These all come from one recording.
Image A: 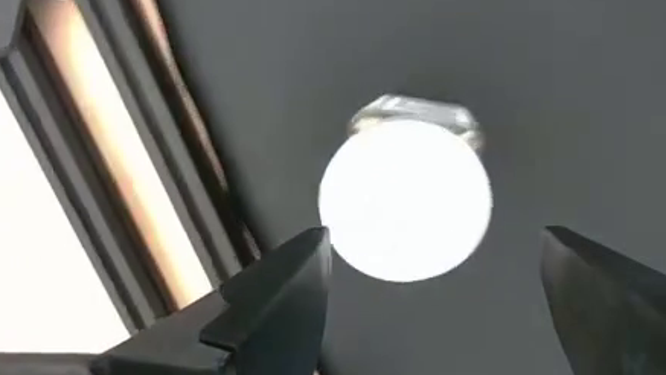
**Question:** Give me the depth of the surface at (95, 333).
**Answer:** 283 mm

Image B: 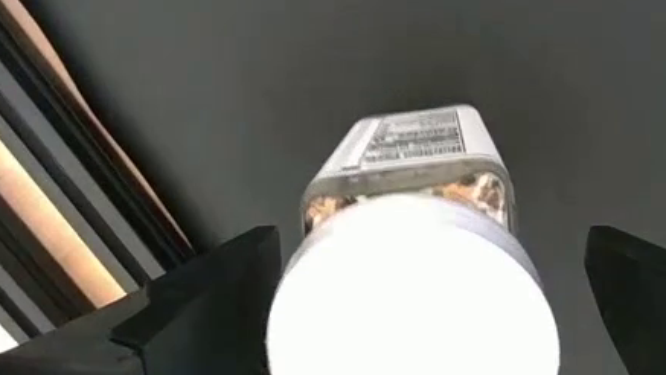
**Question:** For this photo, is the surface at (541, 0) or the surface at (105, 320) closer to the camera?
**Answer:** the surface at (105, 320)

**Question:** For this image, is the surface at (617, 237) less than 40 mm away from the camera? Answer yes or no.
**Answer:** no

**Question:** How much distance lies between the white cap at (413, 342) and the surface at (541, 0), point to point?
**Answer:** 124 mm

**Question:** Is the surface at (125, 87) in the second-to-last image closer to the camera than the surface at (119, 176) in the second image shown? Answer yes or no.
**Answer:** no

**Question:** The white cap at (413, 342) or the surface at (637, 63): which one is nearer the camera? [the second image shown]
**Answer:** the white cap at (413, 342)

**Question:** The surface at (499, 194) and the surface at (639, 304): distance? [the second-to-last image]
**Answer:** 172 mm

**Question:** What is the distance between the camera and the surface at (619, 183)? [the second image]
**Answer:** 161 mm

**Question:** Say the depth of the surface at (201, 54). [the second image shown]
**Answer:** 175 mm

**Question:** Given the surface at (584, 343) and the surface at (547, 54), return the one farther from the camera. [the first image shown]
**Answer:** the surface at (547, 54)

